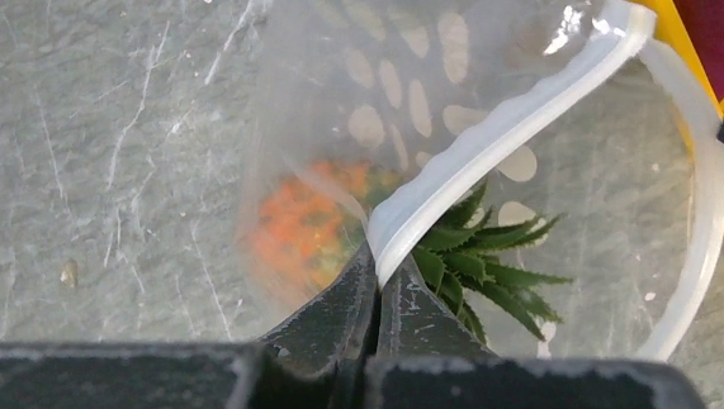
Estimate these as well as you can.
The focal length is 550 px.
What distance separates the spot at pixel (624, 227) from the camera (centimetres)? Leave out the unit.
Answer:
38.5
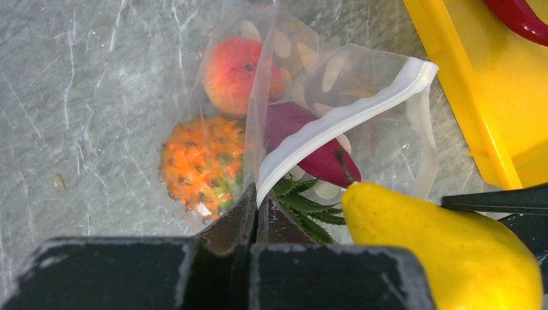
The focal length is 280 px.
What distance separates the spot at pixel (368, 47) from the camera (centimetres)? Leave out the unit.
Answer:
32.1
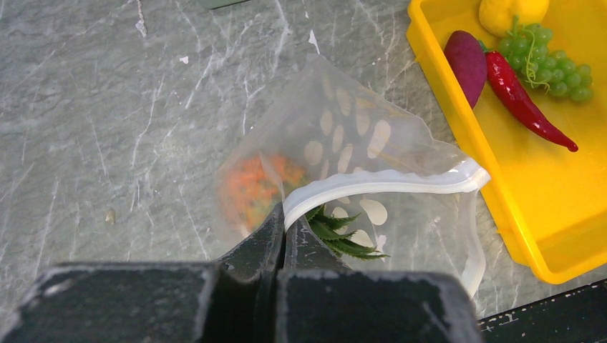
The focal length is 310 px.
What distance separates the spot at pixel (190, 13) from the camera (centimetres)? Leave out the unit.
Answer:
42.9
